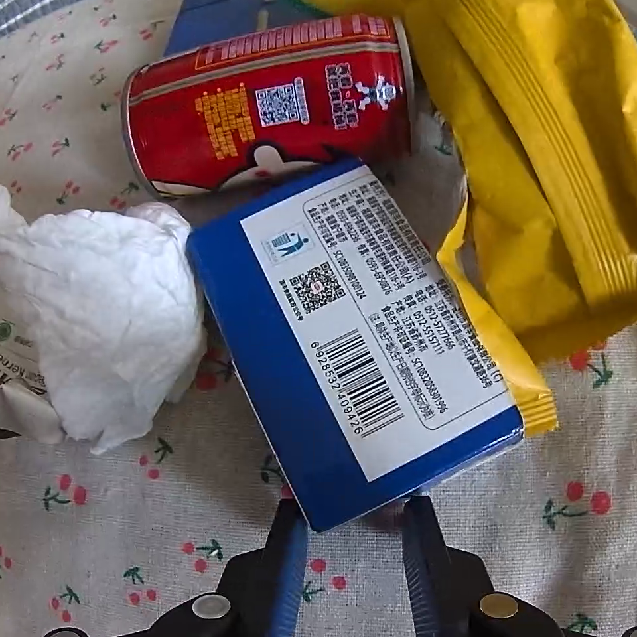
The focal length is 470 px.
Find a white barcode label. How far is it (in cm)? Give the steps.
Position in the image: (405, 377)
Edges: (303, 352), (444, 279)
Size in the image = √((444 − 303)² + (352 − 279)²) = 159 px
True size ≈ 3.8 cm
Depth = focal length × true size / size in the image = 470 × 3.8 / 159 = 11.2 cm
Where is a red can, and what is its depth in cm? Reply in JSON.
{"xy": [276, 101], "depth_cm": 10.8}
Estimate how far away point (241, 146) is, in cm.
11.7
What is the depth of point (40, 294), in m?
0.09
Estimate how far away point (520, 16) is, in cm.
8.2
